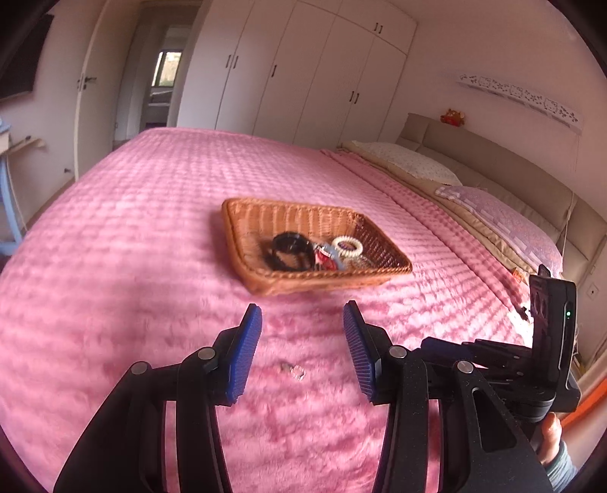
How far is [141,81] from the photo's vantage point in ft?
7.047

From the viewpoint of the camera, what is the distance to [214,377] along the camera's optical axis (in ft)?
0.225

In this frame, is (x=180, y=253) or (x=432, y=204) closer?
(x=180, y=253)

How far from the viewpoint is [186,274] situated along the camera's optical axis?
27.6cm

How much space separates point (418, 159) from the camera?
119.5 cm

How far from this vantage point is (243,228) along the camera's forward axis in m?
0.384

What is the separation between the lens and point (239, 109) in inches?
67.84

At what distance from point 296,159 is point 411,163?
0.667 m

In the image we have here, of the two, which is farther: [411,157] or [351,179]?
[411,157]

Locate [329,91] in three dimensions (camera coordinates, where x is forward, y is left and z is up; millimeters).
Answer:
(1866, -252, 1535)

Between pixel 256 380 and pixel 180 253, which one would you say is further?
pixel 180 253

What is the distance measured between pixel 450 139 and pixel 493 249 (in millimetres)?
1135

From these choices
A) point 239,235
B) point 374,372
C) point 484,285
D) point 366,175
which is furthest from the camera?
point 366,175

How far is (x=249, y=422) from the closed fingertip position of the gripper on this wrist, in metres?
0.125

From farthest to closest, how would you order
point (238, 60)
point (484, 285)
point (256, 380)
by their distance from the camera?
1. point (238, 60)
2. point (484, 285)
3. point (256, 380)

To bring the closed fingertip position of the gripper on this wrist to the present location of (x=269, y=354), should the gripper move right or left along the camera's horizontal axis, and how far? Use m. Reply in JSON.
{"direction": "left", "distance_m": 0.035}

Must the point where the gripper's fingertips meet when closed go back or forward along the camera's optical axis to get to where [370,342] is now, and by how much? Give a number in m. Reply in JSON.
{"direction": "back", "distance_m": 0.047}

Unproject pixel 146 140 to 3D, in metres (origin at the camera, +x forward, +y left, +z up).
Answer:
(0.755, 0.678, 0.479)

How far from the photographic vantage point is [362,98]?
78.55 inches

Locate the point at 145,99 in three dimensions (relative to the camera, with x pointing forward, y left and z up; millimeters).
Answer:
(2441, 2486, 2387)

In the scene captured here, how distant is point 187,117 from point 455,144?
2.171m

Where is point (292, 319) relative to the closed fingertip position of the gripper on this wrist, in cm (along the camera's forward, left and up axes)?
(14.5, 1.3, -4.9)

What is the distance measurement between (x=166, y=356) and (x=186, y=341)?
0.094 ft

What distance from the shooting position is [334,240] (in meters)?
0.419

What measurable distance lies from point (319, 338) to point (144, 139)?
105.2cm

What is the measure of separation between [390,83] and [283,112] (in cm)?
126.6

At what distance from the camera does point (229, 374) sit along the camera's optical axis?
0.229 ft
